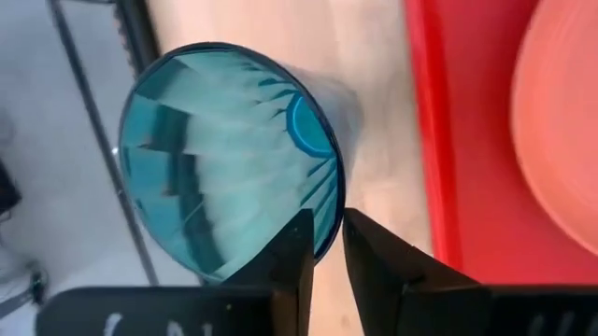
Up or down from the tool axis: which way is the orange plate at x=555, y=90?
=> up
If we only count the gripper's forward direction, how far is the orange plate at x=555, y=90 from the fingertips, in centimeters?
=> 10.0
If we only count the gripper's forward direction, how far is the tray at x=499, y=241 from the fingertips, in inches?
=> 4.2
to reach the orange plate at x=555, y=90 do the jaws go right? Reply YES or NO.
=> YES
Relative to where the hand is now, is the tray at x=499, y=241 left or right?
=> right
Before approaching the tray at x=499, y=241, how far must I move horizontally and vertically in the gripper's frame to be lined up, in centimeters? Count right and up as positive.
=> (14.6, -7.8)
